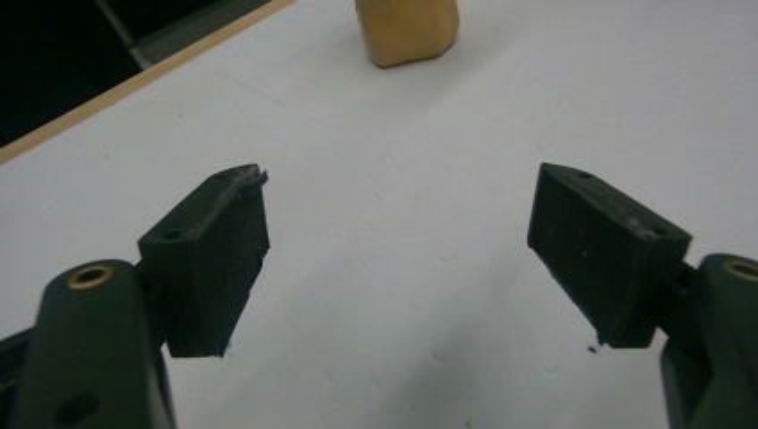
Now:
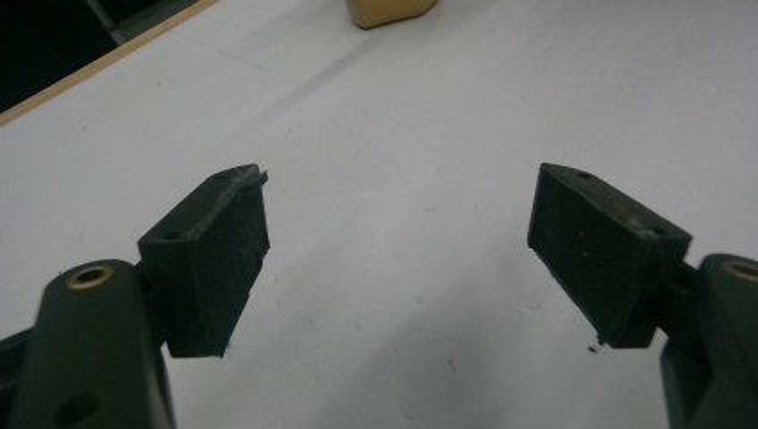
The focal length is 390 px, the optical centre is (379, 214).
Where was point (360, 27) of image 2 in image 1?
[377, 66]
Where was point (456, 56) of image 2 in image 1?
[472, 99]
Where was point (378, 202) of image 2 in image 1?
[391, 247]
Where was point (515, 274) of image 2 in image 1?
[529, 330]
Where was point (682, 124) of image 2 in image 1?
[699, 179]
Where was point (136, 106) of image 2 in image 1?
[157, 135]
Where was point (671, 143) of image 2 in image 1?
[688, 199]
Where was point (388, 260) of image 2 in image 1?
[401, 308]
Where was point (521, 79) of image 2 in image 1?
[536, 125]
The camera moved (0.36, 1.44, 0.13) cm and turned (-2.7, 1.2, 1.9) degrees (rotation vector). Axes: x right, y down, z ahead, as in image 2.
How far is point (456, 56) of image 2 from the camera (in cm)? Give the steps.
In image 1: (472, 99)
Lens distortion: small
Without the rotation = (472, 99) rotated by (2.7, -1.2, -1.9) degrees = (461, 76)
Shift in y = 76 − 56 = 20 px
Pixels from centre = 76 − 214 = -138 px
Depth = (focal length × move down − pixels from centre × move ahead) / shift = (390 × 1.44 − (-138) × 0.13) / 20 = (561.6 − (-17.94)) / 20 = 579.54 / 20 = 29.0 cm
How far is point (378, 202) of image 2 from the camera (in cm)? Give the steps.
In image 1: (391, 247)
Lens distortion: small
Without the rotation = (391, 247) rotated by (2.7, -1.2, -1.9) degrees = (384, 228)
Shift in y = 228 − 202 = 26 px
Pixels from centre = 228 − 214 = 14 px
Depth = (focal length × move down − pixels from centre × move ahead) / shift = (390 × 1.44 − 14 × 0.13) / 26 = (561.6 − 1.82) / 26 = 559.78 / 26 = 21.5 cm
